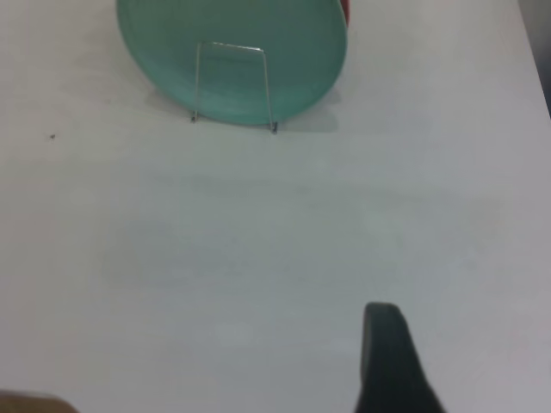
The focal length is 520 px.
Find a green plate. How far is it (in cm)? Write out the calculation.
Position in the image: (301, 34)
Endpoints: (137, 62), (343, 62)
Apparent span = 343 - 137 = 206 px
True span ≈ 20.3 cm
Distance from the camera = focal length · true span / apparent span = 520 · 20.3 / 206 = 51.2 cm
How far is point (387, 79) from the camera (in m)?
0.60
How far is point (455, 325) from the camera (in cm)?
44.9
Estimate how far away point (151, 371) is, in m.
0.42
